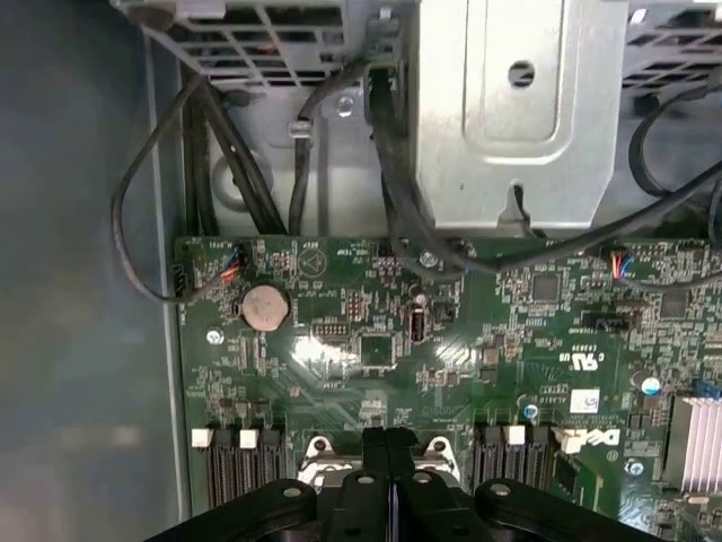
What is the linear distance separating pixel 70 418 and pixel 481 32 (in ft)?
0.496

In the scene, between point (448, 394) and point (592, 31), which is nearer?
point (592, 31)

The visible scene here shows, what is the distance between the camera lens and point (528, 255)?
18.5 cm

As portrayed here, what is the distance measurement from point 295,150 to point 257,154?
0.017m

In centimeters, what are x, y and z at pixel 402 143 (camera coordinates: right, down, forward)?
(1.2, -3.5, 11.9)

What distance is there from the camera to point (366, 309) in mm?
199

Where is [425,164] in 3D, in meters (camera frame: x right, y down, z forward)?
(0.016, -0.027, 0.108)

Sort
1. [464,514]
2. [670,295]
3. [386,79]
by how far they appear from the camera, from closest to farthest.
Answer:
[464,514] < [386,79] < [670,295]

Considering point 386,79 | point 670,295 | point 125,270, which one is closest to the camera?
point 386,79

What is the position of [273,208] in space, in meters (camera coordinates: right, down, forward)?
(-0.038, -0.031, 0.203)

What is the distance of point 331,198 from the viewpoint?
8.08 inches

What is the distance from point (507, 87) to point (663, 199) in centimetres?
11.1

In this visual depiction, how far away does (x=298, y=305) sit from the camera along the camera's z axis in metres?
0.199

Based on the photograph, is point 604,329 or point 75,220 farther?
point 604,329

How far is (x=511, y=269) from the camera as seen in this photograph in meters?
0.184

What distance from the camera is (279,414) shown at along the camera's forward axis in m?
0.207

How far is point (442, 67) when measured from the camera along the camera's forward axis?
0.344 feet

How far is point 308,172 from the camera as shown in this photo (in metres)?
0.204

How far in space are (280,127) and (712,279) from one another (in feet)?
0.668

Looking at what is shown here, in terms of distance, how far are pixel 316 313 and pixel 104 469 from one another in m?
0.097

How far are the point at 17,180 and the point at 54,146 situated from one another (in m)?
0.018

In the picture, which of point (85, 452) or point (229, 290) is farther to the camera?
point (229, 290)

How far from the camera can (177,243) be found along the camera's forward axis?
19.4 cm
